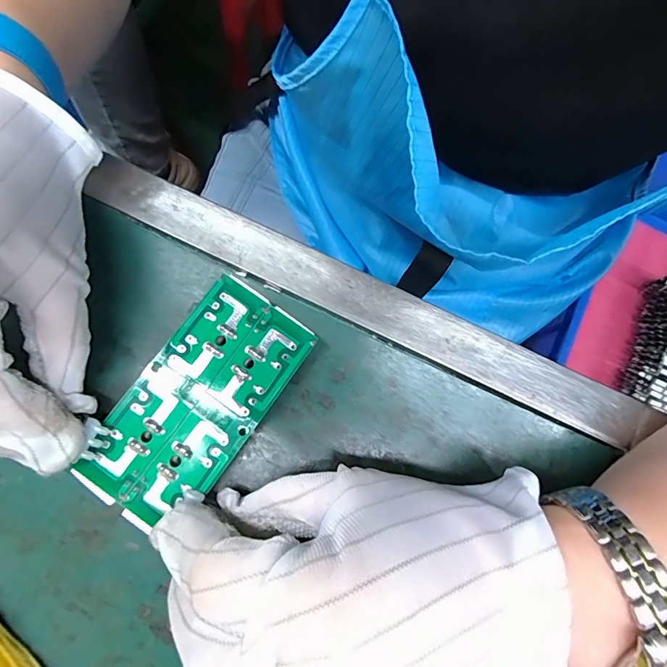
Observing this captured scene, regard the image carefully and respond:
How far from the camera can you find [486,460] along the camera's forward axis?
7.51 inches

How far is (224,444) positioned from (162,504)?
0.034 m

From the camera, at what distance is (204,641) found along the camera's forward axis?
0.409 ft

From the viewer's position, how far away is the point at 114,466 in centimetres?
17.3

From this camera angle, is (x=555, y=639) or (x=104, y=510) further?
(x=104, y=510)

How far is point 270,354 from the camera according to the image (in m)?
0.185

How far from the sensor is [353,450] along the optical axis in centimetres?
19.0

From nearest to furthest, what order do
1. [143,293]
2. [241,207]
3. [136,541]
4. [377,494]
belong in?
[377,494], [136,541], [143,293], [241,207]

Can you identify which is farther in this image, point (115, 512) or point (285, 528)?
point (115, 512)

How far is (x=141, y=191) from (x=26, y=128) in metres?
0.051

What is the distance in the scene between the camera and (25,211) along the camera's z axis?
0.148 metres

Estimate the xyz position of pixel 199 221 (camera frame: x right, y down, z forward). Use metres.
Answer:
(-0.066, -0.055, 0.205)

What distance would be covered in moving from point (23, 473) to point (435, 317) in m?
0.198

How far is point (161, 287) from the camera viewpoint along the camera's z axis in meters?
0.200

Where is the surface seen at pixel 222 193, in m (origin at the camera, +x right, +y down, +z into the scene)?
(-0.103, -0.131, 0.389)

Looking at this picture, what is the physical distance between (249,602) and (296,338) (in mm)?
103

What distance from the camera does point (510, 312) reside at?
377 mm

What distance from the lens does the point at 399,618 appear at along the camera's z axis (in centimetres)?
10.7

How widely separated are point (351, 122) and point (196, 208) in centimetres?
9.1

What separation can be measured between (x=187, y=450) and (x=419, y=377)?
108mm

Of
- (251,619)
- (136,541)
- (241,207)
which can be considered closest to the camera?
(251,619)

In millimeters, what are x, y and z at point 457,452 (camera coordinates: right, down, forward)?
(57, 55, 192)

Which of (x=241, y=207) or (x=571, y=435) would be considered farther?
(x=241, y=207)
